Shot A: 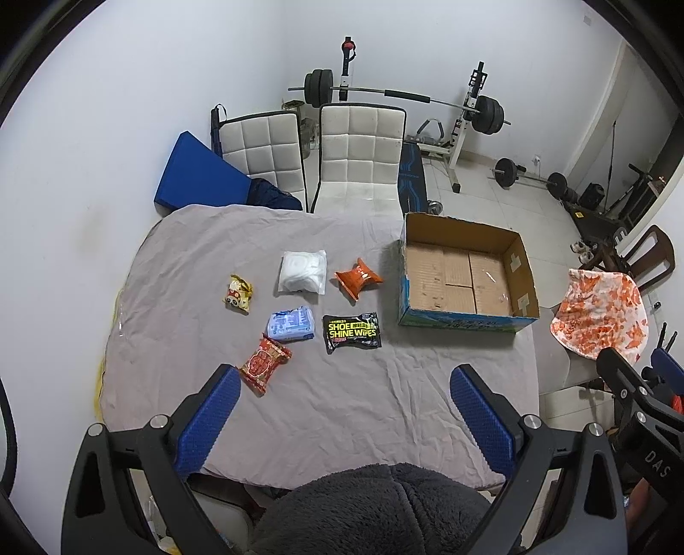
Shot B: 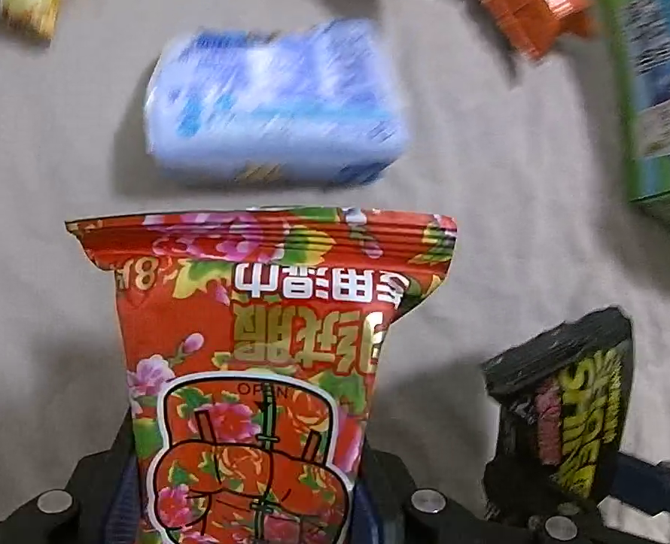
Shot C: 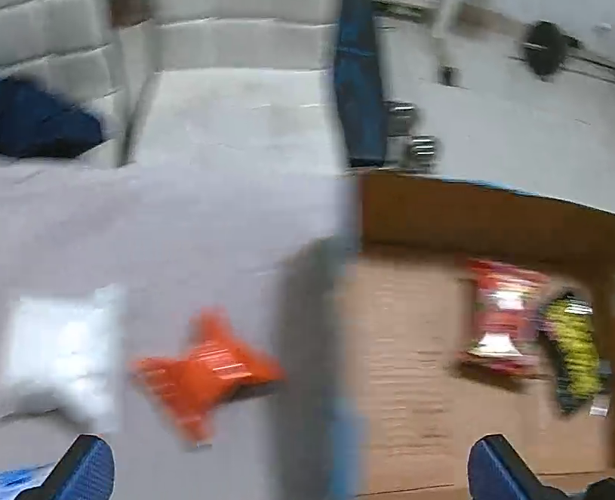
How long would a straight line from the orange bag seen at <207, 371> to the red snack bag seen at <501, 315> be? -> 10.1 inches.
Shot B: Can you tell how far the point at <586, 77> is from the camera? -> 9.4 inches.
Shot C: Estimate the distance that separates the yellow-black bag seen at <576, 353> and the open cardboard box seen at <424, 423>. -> 6.9 inches.
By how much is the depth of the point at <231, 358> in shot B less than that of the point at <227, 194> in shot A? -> 34.4 inches.
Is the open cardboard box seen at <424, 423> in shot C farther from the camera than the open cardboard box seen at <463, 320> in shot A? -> No.
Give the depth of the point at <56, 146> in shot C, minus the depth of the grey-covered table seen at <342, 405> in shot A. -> 9.2 inches.
